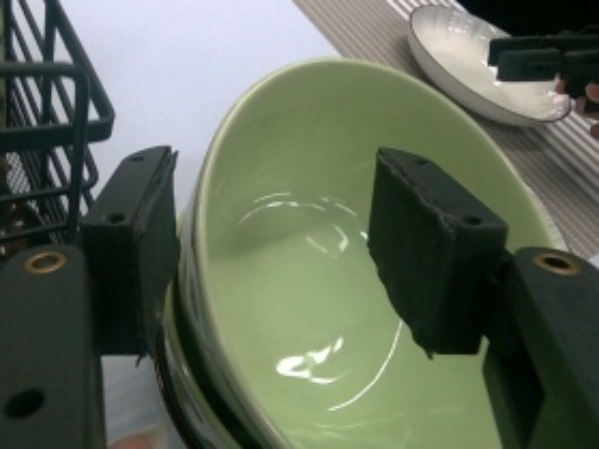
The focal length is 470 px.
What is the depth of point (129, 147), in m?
0.276
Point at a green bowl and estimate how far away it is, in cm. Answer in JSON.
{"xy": [271, 230], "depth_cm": 19.1}
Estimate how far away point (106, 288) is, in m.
0.078
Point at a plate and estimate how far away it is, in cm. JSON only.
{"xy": [451, 35], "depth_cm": 51.6}
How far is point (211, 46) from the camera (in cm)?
37.4
